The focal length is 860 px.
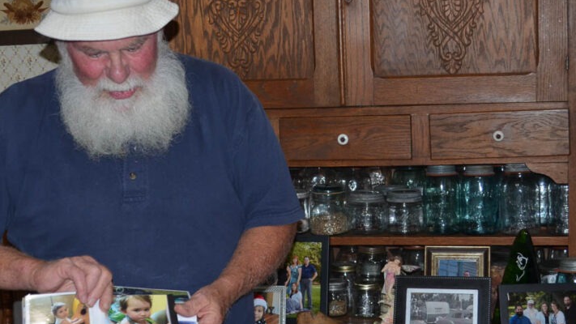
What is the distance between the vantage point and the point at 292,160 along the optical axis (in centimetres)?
254

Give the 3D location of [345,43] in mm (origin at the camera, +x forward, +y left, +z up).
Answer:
(2421, -162, 334)

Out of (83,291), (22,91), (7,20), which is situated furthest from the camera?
(7,20)

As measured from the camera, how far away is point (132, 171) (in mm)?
1720

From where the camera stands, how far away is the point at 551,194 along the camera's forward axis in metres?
2.56

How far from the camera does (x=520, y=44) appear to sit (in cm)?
233

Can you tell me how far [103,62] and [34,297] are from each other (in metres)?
0.50

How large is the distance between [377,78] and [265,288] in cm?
72

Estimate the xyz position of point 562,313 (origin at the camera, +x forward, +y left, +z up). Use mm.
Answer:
(2312, -734, -406)

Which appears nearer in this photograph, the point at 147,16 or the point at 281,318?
the point at 147,16

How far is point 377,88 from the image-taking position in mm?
2430

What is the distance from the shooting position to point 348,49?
7.94ft

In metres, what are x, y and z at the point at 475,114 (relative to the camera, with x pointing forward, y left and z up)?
(2.40, -0.52, 0.13)

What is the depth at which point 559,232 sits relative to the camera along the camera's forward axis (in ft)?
8.15

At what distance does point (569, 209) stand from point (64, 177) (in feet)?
4.57

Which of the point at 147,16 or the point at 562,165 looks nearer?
the point at 147,16

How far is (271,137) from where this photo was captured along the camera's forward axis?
1814mm

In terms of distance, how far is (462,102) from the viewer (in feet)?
7.85

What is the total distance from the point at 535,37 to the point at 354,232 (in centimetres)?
78

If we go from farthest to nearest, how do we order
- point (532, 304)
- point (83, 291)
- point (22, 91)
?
point (532, 304) > point (22, 91) > point (83, 291)

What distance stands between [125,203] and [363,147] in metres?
0.96

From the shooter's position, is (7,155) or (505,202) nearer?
(7,155)

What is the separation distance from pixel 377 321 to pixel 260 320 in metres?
0.35
